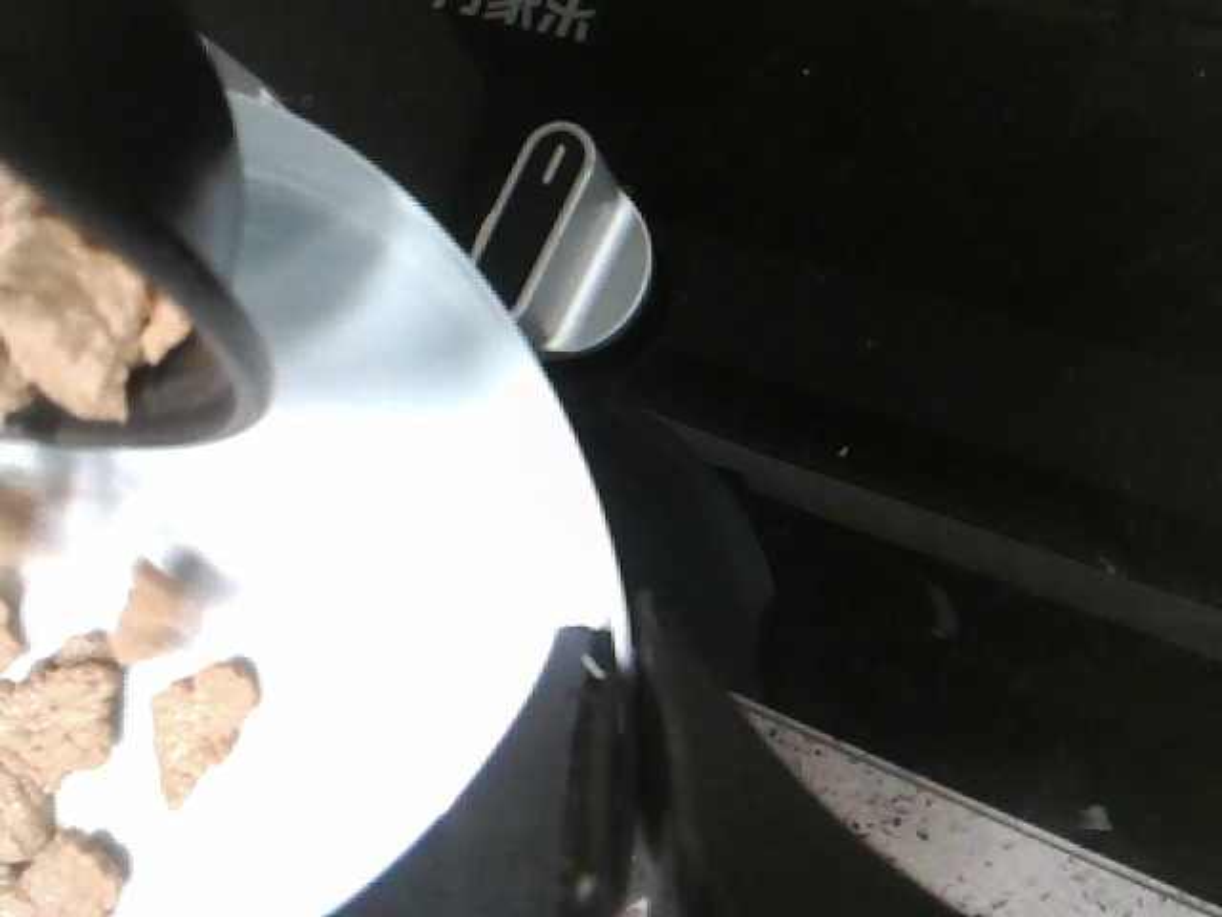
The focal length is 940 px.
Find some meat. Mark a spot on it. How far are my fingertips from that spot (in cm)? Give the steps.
Where the fingertips would meet: at (629, 694), depth ~ 11.7 cm
Meat: at (201, 711), depth ~ 16.4 cm
Ahead = object depth - fingertip depth = 16.4 - 11.7 = 4.7 cm
Right of the fingertips ~ -7.3 cm
Down from the fingertips ~ 1.6 cm
Total distance = sqrt(ahead**2 + right**2 + down**2) = sqrt(4.7**2 + (-7.3)**2 + 1.6**2) = 8.8 cm
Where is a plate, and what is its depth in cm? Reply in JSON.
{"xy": [392, 543], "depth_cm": 15.0}
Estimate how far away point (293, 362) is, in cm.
14.7
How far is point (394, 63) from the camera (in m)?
0.253
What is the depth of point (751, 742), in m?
0.085
